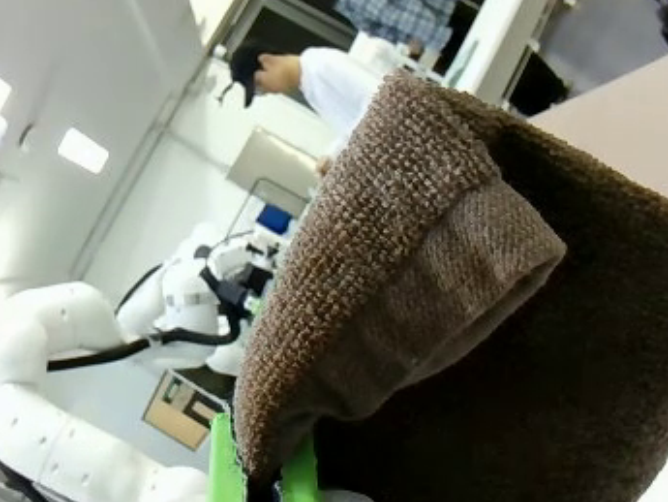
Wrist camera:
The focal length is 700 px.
Compute the depth of point column 51, row 212 in camera coordinates. Report lengths in millimeters.
4396 mm.
camera to point column 444, row 175 distance pls
Report lengths in millimeters.
109 mm.
Distance of point column 514, row 161 from the lens? Report lengths in millimeters.
121 mm.
Which one is farther, camera-wise: point column 28, row 78 or point column 587, row 477?
Point column 28, row 78.
